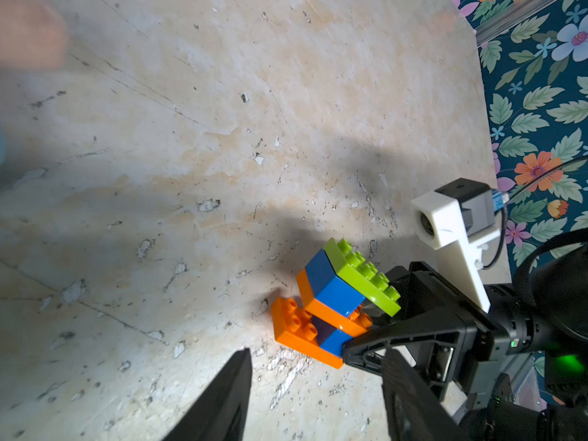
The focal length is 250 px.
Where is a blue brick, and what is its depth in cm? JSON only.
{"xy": [333, 293], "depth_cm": 15.2}
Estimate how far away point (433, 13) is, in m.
0.469
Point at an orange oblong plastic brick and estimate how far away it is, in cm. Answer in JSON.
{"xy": [294, 329], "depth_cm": 16.0}
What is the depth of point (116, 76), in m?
0.143
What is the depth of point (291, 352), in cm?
19.2
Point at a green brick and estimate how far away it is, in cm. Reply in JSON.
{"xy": [358, 271], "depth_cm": 14.8}
